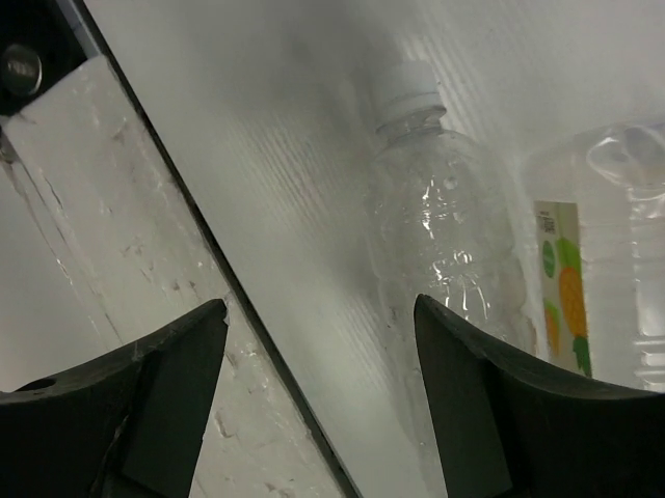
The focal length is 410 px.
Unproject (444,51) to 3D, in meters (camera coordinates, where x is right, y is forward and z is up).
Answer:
(0.056, 0.208, 0.102)

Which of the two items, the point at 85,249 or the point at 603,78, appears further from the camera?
the point at 85,249

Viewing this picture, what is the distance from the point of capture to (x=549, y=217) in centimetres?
17.4

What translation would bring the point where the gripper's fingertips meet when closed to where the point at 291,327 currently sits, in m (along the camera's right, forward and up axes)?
(-0.020, 0.096, -0.026)

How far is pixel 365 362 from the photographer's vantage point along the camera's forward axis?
0.783 feet

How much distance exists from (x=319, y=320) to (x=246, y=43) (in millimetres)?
162

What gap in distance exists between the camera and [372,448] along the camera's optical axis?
245 millimetres

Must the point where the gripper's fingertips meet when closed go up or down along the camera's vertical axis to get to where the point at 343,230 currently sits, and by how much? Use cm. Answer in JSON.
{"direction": "up", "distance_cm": 3.1}

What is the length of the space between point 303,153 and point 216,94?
0.06 meters

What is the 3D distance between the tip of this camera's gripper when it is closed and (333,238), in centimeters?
8.8

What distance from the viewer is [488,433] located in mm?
78

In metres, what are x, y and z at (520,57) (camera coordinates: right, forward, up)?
(0.092, 0.201, 0.096)

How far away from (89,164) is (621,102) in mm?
299

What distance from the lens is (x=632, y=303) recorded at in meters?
0.20

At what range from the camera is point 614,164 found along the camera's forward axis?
199mm

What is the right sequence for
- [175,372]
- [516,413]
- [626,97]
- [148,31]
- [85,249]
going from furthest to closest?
[85,249]
[148,31]
[626,97]
[175,372]
[516,413]

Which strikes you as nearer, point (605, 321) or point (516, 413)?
point (516, 413)

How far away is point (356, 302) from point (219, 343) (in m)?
0.11

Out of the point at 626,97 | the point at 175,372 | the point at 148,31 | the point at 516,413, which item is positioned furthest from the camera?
the point at 148,31

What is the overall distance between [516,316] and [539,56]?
13.1cm

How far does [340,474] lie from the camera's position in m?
0.25

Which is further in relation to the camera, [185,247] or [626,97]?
[185,247]

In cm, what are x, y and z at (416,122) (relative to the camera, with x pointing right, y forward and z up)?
(3.8, 19.1, 6.0)

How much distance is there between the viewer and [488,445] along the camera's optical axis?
0.08 meters

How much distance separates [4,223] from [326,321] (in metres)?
0.23

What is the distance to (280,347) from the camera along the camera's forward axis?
248mm

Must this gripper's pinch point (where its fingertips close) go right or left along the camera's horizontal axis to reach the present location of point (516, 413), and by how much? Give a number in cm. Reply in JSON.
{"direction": "right", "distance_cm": 3.5}
